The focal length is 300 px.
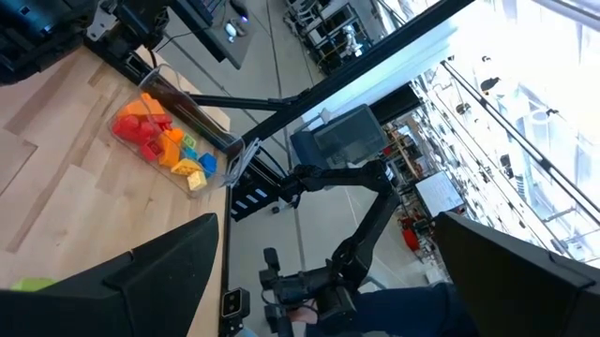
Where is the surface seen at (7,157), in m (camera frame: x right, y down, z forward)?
(-0.382, -0.018, 0.391)

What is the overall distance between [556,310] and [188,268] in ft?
0.28

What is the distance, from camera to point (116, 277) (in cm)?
6.2

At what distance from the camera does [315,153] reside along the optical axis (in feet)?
9.18

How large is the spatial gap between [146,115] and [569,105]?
4.46m

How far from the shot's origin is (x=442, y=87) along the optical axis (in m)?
4.70

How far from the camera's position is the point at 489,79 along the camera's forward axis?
14.159 ft

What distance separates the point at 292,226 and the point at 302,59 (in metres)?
3.37

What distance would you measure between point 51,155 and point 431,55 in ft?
13.58

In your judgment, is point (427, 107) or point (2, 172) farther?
point (427, 107)

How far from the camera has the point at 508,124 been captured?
414.4 centimetres

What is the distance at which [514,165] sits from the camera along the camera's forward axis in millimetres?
4335

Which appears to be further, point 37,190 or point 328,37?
point 328,37

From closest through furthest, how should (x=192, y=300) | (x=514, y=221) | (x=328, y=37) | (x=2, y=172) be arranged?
(x=192, y=300)
(x=2, y=172)
(x=514, y=221)
(x=328, y=37)

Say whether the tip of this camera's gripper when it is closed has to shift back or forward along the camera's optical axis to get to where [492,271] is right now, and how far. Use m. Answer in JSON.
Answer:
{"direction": "back", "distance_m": 0.030}

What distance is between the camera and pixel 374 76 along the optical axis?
380.1cm

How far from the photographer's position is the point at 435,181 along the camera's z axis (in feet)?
14.69

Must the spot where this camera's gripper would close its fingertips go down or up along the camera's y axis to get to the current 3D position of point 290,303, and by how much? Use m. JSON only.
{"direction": "down", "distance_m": 0.222}

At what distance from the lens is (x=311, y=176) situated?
3.112 feet

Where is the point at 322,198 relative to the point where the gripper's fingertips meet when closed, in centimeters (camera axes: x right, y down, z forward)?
(24.3, 32.3, 366.5)

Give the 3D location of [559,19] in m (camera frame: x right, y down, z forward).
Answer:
(2.540, -1.508, 2.979)

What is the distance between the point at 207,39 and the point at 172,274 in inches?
43.85

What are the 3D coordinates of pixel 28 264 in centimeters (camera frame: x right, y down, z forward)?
(-32.3, 11.0, 35.4)

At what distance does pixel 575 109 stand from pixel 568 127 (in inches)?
11.16

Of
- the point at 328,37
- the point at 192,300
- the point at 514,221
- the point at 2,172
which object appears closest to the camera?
the point at 192,300

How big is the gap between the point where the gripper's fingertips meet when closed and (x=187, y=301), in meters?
0.05

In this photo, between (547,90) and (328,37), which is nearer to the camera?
(547,90)
